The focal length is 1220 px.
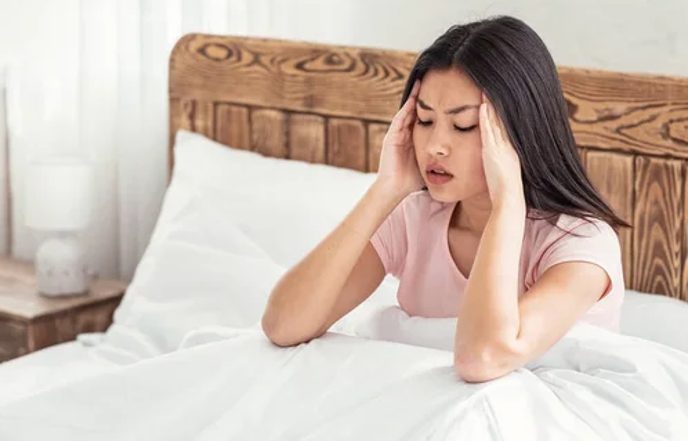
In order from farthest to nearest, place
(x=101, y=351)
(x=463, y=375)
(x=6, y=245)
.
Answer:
(x=6, y=245), (x=101, y=351), (x=463, y=375)

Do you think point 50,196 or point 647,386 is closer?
point 647,386

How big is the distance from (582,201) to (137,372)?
0.70 m

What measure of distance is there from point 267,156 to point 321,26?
33 cm

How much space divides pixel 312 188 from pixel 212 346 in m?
0.70

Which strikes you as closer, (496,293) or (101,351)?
(496,293)

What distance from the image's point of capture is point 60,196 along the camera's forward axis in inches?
108

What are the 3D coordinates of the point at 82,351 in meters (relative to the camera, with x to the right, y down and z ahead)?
(-0.54, 0.27, 2.50)

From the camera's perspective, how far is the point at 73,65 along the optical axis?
306 centimetres

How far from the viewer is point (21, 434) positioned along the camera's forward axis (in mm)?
1735

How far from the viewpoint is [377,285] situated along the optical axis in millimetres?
1968

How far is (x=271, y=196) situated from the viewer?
246 centimetres

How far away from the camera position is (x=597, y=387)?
1.63m

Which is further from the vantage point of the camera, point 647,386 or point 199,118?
point 199,118

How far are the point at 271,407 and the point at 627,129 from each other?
894 millimetres

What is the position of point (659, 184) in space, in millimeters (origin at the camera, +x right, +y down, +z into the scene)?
(555, -63, 2143)

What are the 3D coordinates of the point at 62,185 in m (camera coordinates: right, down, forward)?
(-0.63, -0.08, 2.75)

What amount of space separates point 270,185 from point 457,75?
82 cm

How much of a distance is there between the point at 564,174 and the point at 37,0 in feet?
5.74

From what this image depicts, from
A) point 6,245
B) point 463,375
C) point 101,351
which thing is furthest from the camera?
point 6,245

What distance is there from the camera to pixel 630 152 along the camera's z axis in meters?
2.18

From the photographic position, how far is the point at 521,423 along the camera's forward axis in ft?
4.99

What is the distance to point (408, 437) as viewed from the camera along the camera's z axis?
4.93ft
